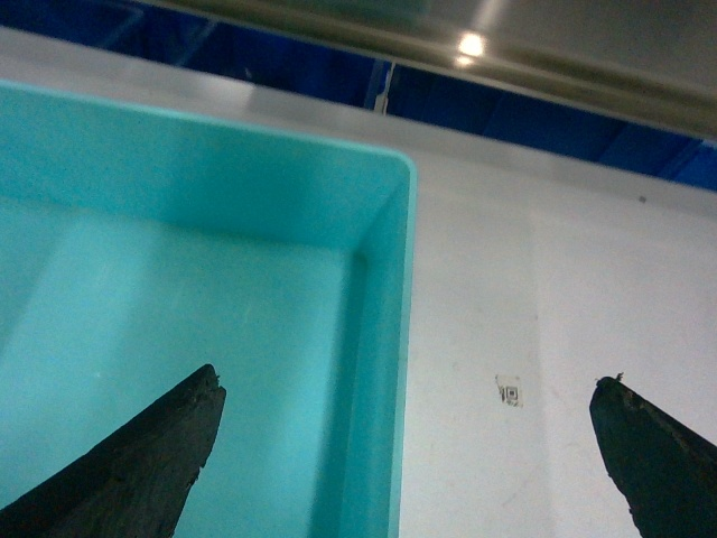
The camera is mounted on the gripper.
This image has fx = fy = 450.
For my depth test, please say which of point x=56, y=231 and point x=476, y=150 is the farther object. point x=476, y=150
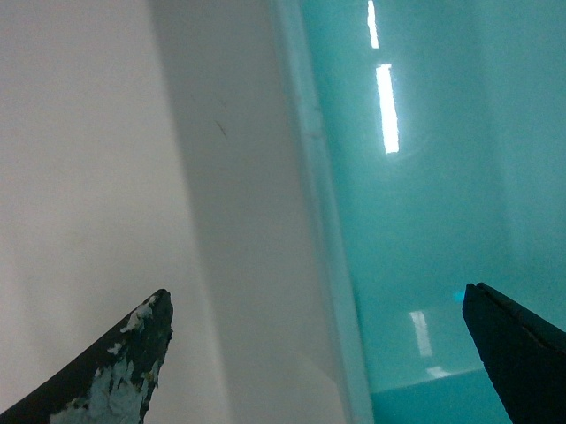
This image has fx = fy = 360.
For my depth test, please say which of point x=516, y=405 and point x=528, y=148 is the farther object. point x=528, y=148
